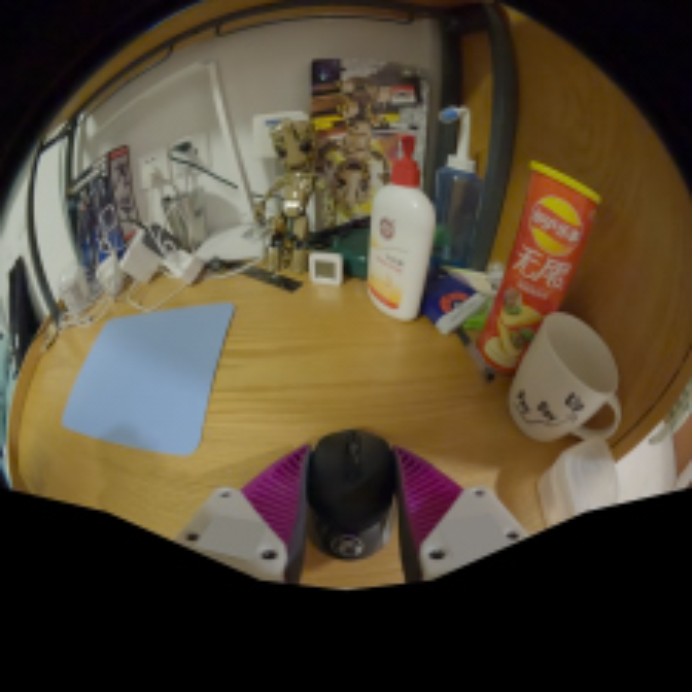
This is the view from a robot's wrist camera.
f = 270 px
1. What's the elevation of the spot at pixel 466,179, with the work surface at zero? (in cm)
approximately 15.2 cm
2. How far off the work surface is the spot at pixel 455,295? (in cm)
approximately 2.8 cm
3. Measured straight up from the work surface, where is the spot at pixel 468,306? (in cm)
approximately 2.7 cm
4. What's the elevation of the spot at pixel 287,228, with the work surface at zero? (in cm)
approximately 5.8 cm
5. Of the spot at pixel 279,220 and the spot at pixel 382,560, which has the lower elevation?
the spot at pixel 382,560
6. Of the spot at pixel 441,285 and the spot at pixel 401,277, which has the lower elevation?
the spot at pixel 441,285
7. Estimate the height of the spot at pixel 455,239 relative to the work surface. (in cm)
approximately 5.7 cm
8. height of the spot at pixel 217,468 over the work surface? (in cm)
approximately 0.0 cm
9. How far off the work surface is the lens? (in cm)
approximately 20.3 cm
